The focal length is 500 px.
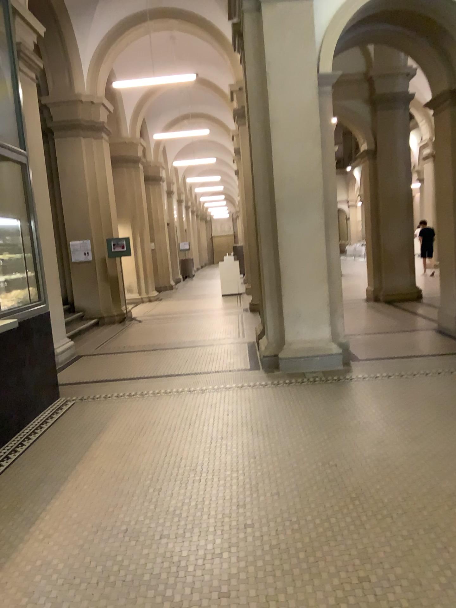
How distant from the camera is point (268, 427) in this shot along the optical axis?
3.94 metres

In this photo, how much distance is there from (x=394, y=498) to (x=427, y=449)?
714mm

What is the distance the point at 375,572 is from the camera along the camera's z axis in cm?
215

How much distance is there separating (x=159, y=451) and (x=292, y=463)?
3.24ft

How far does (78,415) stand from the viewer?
4551 millimetres

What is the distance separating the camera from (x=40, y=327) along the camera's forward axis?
4.85 metres

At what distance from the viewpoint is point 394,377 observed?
498 cm

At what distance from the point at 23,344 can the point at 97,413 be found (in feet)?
3.03

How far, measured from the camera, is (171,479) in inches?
125

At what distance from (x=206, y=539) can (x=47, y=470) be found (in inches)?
58.7

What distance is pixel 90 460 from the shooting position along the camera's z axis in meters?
3.56

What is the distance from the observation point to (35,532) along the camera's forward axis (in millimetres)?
2689

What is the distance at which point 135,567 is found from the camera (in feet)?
7.60

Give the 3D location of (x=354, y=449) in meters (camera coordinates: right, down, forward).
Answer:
(0.84, 0.99, 3.40)

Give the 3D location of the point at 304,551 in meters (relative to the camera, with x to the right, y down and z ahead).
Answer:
(0.35, 1.15, 2.33)

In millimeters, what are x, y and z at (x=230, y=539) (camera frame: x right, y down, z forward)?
(7, 1164, 2480)
